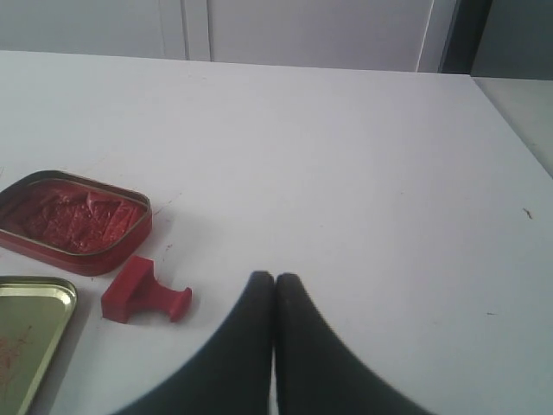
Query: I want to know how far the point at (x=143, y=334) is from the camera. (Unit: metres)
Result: 0.289 metres
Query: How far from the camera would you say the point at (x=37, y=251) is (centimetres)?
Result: 33.0 centimetres
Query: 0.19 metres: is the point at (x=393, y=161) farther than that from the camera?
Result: yes
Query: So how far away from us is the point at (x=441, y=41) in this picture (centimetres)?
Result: 91.0 centimetres
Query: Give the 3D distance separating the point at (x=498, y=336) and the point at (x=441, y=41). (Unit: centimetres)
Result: 77.3 centimetres
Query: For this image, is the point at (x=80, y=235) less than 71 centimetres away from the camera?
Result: yes
